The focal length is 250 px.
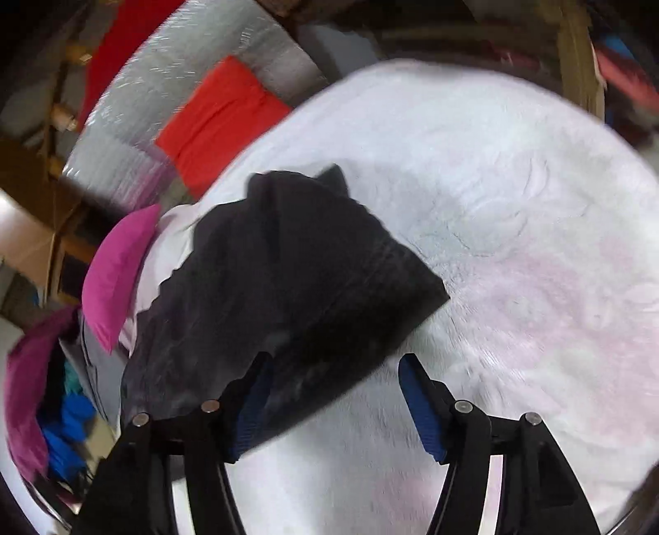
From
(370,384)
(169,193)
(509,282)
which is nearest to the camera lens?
(509,282)

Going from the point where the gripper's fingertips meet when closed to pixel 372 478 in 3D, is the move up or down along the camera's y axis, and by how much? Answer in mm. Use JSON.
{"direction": "down", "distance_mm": 68}

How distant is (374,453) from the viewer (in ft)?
0.387

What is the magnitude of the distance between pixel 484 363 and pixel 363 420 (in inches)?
2.91

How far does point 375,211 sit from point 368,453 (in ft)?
0.567

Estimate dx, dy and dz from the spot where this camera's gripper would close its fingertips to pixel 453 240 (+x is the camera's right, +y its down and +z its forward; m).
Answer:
(0.074, -0.067, 0.017)

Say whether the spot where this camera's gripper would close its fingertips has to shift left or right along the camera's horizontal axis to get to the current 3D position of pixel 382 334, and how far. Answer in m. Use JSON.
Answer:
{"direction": "right", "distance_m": 0.022}

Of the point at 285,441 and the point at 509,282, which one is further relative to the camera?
the point at 285,441

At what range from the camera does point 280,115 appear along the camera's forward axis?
56.1 cm

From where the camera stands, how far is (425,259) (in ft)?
0.502

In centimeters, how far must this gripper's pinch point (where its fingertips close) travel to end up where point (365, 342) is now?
1.9

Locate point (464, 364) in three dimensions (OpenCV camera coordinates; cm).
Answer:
(6.6, 3.8, 11.3)

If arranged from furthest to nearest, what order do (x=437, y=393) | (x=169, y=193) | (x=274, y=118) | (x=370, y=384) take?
(x=169, y=193)
(x=274, y=118)
(x=370, y=384)
(x=437, y=393)

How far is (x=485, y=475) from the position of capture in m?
0.043

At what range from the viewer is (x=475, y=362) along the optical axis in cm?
11.0

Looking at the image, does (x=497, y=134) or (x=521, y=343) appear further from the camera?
(x=497, y=134)

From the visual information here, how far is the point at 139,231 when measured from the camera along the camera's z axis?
457 millimetres

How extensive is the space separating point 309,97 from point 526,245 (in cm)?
89.0

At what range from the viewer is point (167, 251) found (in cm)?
51.3

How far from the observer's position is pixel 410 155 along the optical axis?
7.68 inches

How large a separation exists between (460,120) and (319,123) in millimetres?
228

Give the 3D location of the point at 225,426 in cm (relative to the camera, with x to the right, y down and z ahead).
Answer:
(-3.5, 4.4, 6.8)

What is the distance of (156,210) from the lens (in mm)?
479

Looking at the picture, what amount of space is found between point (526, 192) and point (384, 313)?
0.127 metres

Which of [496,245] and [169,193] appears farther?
[169,193]

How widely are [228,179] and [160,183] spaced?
22.48 inches

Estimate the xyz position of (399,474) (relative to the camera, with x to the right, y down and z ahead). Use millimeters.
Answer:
(35, 98, 105)
